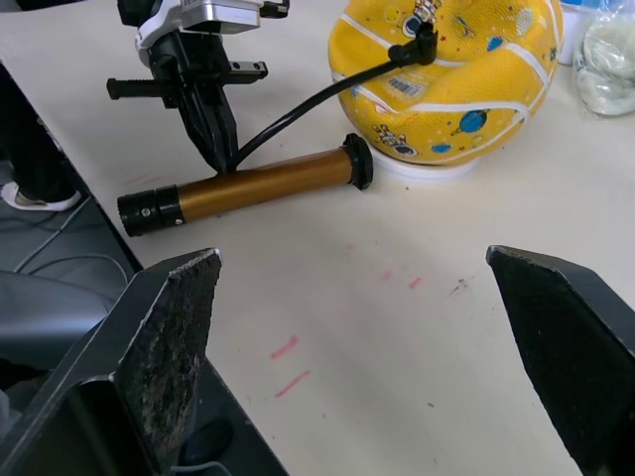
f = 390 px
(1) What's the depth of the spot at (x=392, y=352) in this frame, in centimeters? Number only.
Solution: 23.2
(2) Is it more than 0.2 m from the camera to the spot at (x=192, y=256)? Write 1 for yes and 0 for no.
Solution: 0
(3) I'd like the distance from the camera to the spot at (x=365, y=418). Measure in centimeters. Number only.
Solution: 20.8
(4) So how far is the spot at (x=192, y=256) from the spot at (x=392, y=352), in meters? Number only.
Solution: 0.172
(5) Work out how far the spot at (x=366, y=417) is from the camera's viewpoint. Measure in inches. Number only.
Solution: 8.2
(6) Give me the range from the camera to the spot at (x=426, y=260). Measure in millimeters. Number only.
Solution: 278
